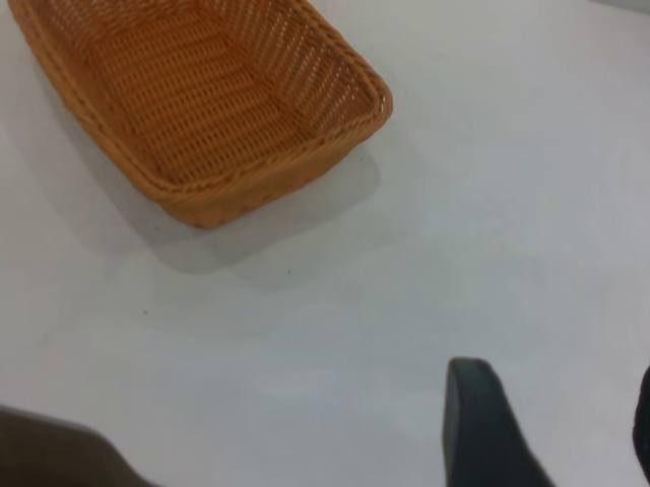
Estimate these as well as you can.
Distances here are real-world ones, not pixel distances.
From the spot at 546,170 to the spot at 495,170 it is 4.7 cm.
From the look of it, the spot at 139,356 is 42.9 cm from the camera.
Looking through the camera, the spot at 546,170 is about 54.5 cm away.
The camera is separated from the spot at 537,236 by 50.9 cm.
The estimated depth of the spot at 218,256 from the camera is 47.4 cm.
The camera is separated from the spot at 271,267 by 47.3 cm.
